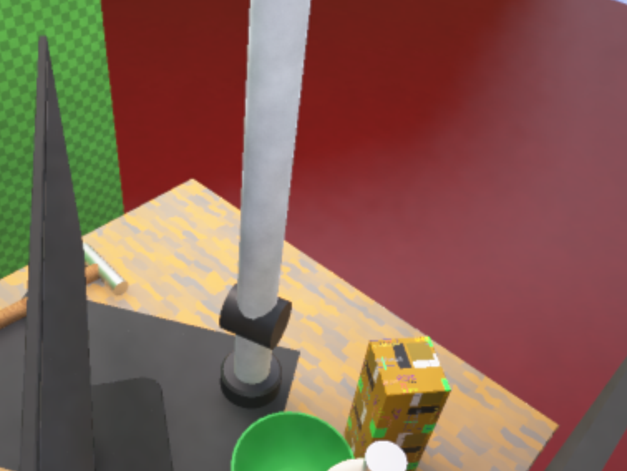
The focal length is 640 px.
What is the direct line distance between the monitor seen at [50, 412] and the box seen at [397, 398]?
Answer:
~38.0 cm
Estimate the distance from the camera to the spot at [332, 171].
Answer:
258.4 cm from the camera.
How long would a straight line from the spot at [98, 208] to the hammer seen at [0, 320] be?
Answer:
57.3 cm or so.
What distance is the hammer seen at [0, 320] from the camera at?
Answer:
It's 86.8 cm away.
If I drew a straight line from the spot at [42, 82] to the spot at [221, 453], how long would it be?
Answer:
~48.3 cm
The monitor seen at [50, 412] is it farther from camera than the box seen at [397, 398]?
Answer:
nope
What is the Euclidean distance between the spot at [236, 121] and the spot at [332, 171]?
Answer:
About 52.3 cm.
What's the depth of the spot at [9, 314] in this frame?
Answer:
87.6 cm.
